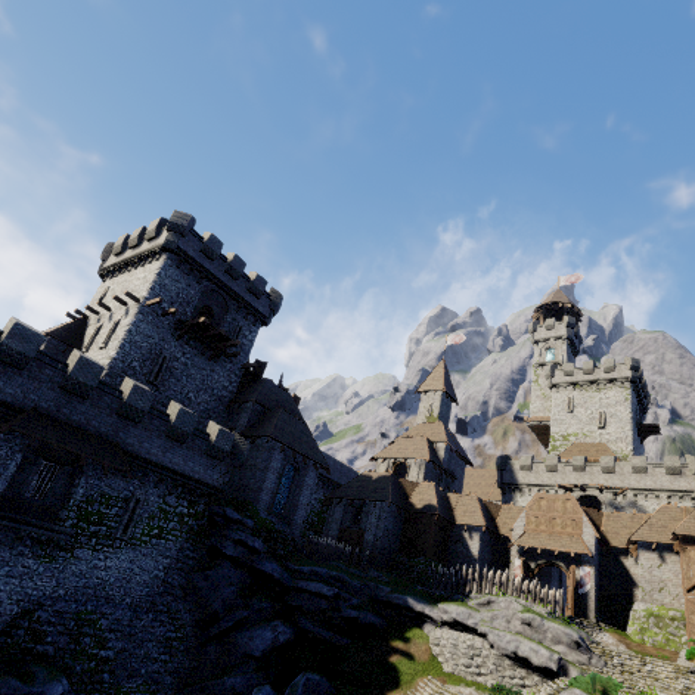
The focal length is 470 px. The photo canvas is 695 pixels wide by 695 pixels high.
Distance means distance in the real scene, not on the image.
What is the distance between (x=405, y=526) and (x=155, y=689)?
22078 mm

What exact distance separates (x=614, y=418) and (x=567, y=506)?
26.1 m

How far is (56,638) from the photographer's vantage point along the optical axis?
2211 centimetres

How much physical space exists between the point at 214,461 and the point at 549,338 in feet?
188

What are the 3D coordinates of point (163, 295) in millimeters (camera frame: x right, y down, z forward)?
(-13325, -3612, 35682)

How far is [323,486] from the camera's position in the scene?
5585 centimetres

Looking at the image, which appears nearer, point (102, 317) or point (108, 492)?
point (108, 492)

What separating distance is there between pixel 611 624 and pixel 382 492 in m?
19.8

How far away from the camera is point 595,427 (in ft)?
189

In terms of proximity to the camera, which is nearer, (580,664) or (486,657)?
(580,664)

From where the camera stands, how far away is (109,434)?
25.4 meters

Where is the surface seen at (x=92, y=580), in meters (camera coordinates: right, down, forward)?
(-12.79, 11.82, 24.06)

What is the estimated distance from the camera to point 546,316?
7693 cm

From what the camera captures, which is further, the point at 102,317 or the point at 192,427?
the point at 102,317

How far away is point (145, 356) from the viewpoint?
33.9 metres

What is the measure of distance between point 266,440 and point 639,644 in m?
28.3

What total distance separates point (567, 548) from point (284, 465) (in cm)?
2238

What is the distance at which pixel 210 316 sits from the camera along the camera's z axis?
128ft

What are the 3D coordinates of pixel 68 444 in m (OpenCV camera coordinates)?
(-13.22, 4.74, 23.23)

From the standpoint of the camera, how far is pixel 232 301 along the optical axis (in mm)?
40535

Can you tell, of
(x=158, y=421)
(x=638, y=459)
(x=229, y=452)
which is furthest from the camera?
(x=638, y=459)

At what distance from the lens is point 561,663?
24860 mm

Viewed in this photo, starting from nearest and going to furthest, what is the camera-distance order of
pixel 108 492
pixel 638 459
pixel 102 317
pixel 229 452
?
pixel 108 492 → pixel 229 452 → pixel 102 317 → pixel 638 459
